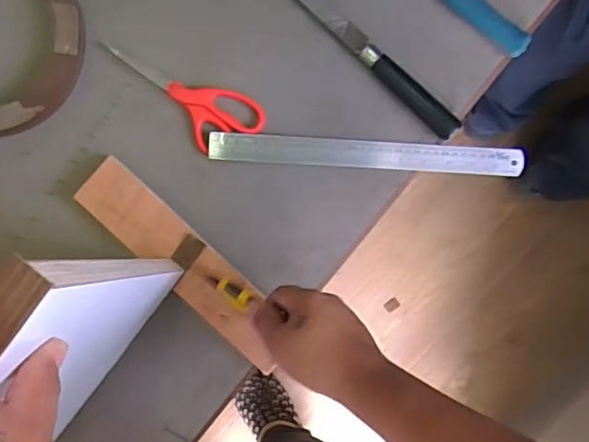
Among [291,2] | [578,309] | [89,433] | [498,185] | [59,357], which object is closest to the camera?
[59,357]

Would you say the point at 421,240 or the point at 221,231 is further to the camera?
the point at 421,240

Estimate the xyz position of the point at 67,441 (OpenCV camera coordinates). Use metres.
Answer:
(-0.240, 0.232, 0.530)

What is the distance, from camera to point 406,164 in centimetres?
59.4

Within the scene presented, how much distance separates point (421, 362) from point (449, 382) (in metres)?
0.078

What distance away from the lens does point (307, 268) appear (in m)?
0.572

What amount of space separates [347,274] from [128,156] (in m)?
0.659

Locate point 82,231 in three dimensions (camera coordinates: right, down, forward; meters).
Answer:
(-0.227, 0.011, 0.561)

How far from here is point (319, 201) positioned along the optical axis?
577mm

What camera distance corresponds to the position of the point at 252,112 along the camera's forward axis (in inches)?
22.71

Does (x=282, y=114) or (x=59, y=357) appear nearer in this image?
(x=59, y=357)

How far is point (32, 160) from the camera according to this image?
557mm

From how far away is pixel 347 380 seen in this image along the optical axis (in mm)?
402

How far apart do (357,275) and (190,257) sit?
0.648 metres

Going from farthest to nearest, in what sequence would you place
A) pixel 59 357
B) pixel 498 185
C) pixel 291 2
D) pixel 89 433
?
pixel 498 185 → pixel 291 2 → pixel 89 433 → pixel 59 357

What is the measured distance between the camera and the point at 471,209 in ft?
3.700

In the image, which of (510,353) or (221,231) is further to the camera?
(510,353)

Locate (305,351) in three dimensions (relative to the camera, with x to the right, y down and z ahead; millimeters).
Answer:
(8, 102, 413)

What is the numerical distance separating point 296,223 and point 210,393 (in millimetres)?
203

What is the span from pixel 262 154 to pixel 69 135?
8.11 inches

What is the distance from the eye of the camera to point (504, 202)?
112.1cm

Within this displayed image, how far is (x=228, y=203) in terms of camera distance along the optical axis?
0.576 metres

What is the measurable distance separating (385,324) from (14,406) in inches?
39.57
